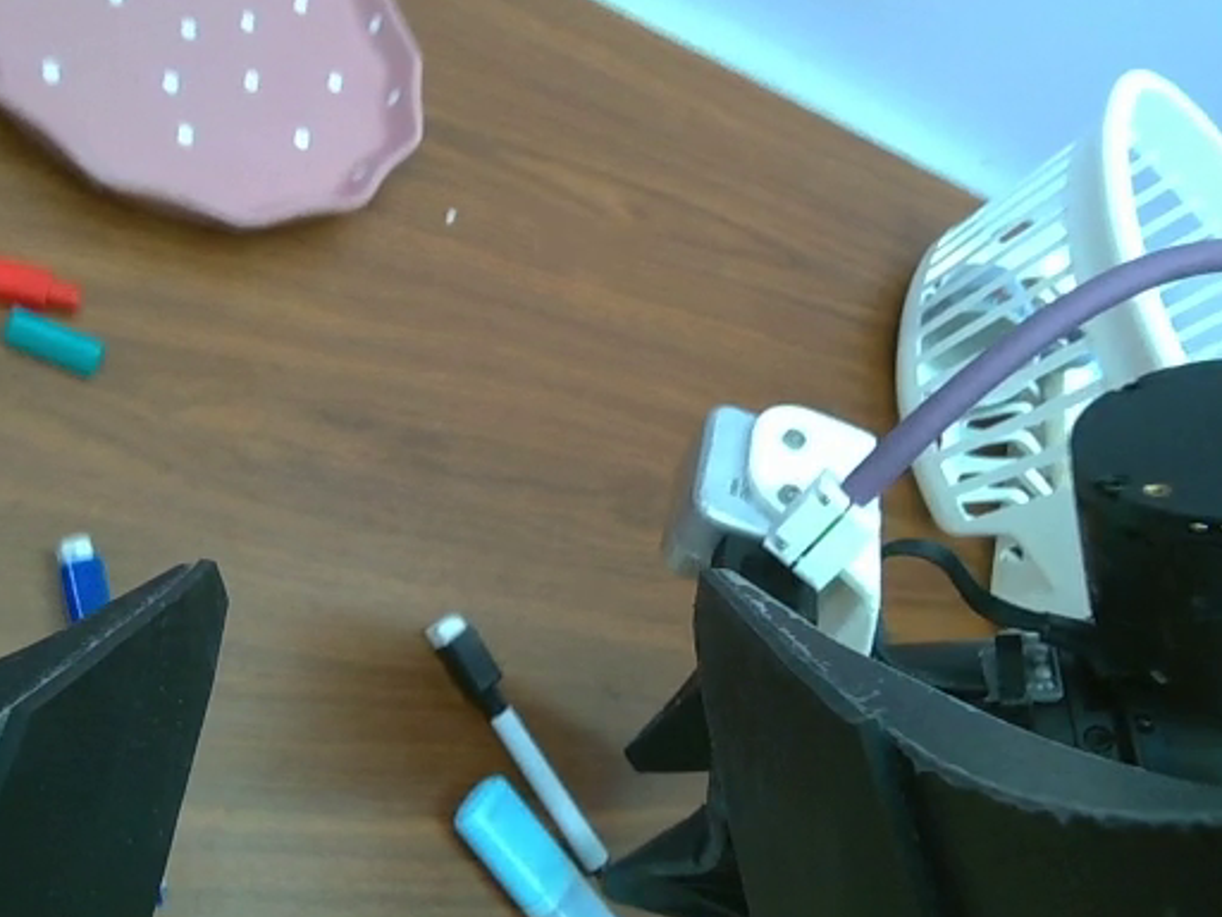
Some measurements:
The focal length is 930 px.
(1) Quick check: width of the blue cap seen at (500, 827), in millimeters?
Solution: 23 mm
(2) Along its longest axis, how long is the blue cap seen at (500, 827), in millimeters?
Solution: 49 mm
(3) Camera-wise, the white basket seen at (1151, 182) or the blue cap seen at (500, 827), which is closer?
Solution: the blue cap
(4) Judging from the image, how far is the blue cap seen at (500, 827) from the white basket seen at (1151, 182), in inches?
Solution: 23.1 in
